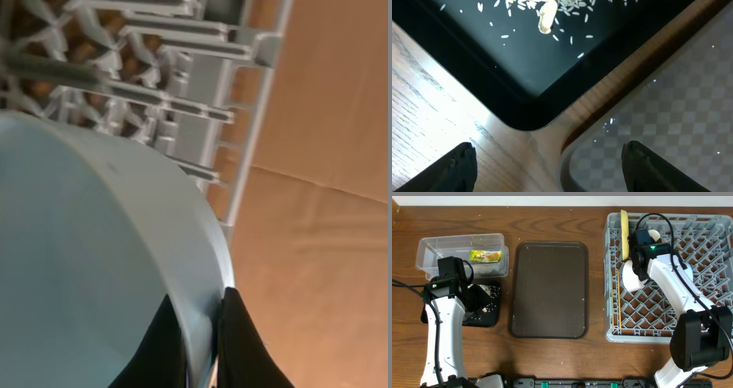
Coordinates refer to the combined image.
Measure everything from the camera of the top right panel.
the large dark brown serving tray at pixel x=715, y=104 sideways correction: 16.2 cm right
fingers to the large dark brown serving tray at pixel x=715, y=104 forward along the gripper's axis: 12.7 cm
